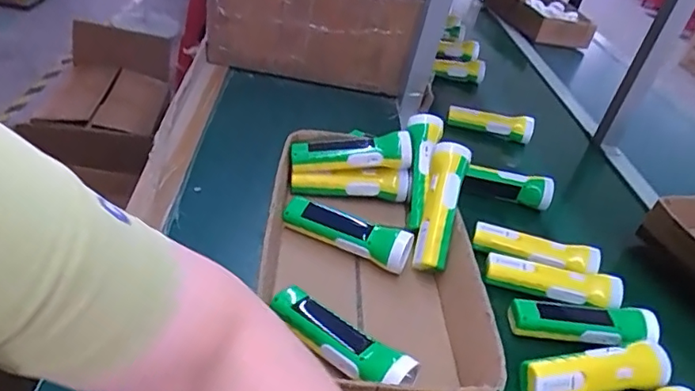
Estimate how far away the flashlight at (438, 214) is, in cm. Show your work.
Opposite edges: (454, 142), (423, 270)
Actual span ~ 16.9 cm
Span in the image = sqrt((454 - 423)**2 + (270 - 142)**2) = 132 px
Focal length ~ 540 px
Depth = focal length * actual span / span in the image = 540 * 16.9 / 132 = 69.1 cm
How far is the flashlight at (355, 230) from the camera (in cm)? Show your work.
Opposite edges: (286, 204), (408, 256)
Actual span ~ 17.0 cm
Span in the image = sqrt((408 - 286)**2 + (256 - 204)**2) = 133 px
Depth = focal length * actual span / span in the image = 540 * 17.0 / 133 = 69.0 cm
